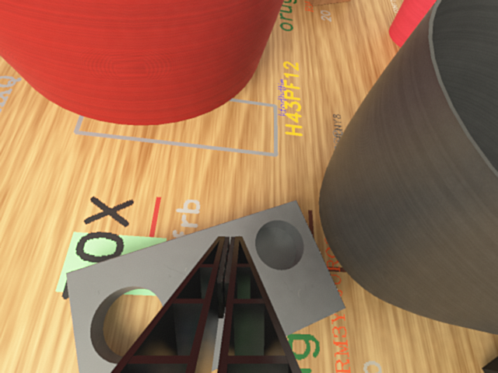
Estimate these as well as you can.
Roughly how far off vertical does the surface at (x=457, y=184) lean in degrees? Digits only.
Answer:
0
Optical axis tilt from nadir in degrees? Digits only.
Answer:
26
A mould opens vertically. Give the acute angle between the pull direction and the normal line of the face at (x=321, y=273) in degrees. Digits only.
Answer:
0
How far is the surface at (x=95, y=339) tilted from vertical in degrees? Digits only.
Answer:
0
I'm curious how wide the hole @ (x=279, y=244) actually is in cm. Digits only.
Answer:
3.1
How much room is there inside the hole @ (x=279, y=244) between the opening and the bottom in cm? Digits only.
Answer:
1.5
